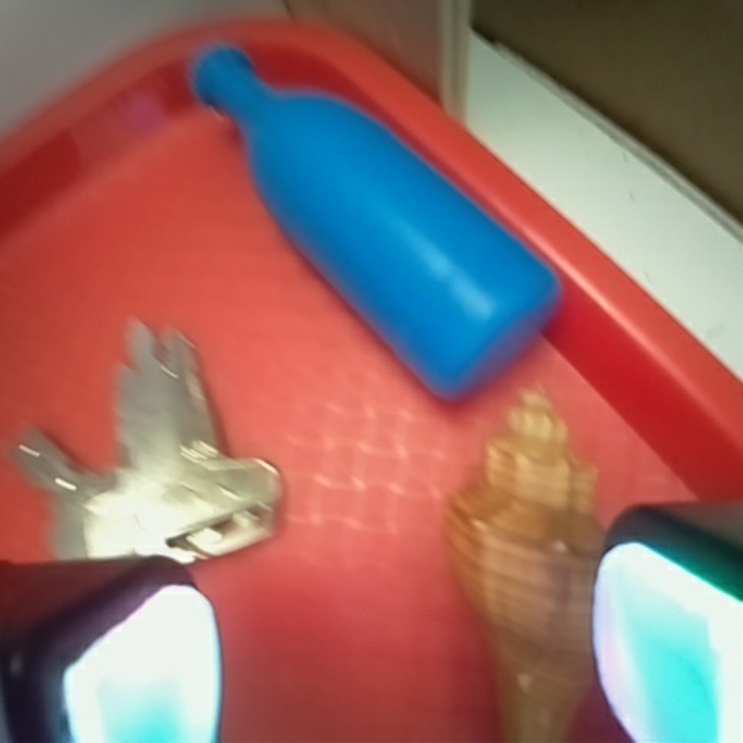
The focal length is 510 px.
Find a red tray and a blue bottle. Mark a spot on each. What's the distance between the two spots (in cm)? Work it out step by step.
Red tray: at (113, 212), depth ≈ 13.9 cm
Blue bottle: at (440, 279), depth ≈ 10.1 cm
Difference across the image ≈ 9.3 cm
Depth difference = 13.9 − 10.1 = 3.8 cm
Total distance = √(difference across the image² + depth difference²) = √(9.3² + 3.8²) = 10.0 cm
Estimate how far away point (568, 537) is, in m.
0.085
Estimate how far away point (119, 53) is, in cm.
13.7
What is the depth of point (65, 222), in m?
0.139
